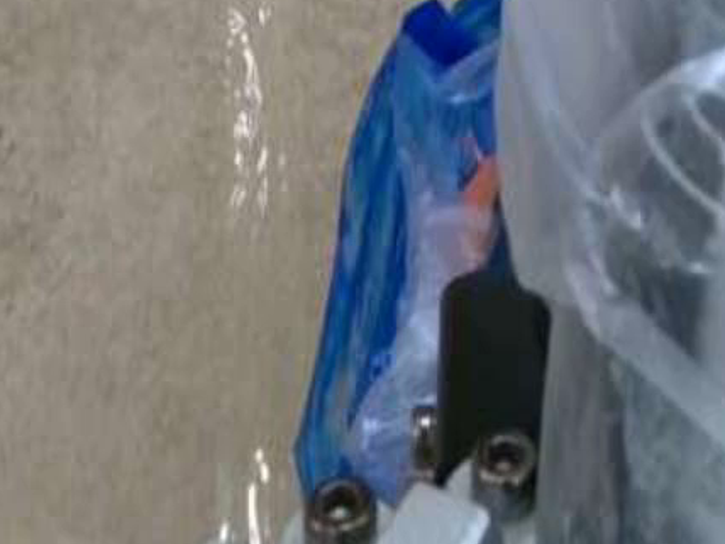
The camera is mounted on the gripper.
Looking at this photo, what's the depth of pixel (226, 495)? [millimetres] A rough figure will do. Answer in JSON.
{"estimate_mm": 392}
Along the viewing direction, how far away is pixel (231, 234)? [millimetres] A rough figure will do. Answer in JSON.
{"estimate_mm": 430}
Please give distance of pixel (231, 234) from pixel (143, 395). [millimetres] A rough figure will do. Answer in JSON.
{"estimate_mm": 72}
